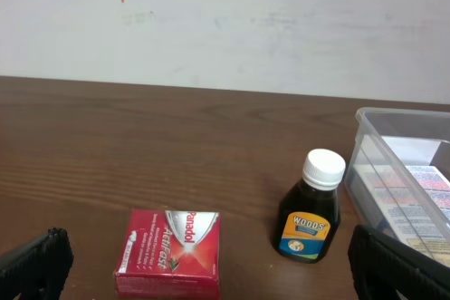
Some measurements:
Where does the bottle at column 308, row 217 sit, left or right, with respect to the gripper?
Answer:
right
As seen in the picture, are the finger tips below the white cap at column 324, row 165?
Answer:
yep
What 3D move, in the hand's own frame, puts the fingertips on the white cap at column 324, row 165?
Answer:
9.5cm to the right, 4.8cm down and 12.6cm forward
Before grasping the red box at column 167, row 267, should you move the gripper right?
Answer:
nope
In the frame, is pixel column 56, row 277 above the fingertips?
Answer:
nope
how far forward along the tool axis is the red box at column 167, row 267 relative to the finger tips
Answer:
9.6cm
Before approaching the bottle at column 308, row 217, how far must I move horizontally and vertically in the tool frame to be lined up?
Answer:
9.0cm to the right and 9.8cm down
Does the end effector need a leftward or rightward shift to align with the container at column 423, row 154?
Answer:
right
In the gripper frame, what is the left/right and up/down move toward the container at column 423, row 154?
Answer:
26.9cm to the right and 10.2cm down
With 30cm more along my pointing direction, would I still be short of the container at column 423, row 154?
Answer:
nope
